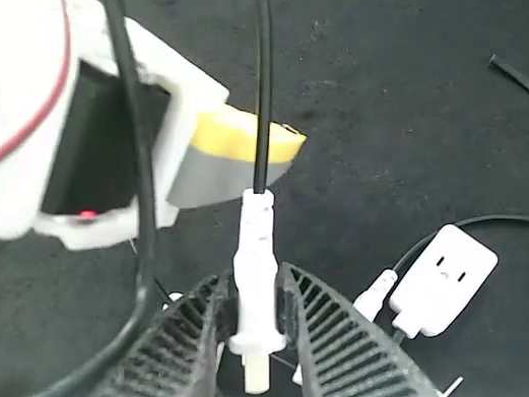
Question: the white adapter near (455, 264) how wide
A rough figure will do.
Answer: 1 inch

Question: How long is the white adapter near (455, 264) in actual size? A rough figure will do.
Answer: 2 inches

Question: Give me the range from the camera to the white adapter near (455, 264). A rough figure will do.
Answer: 9 inches

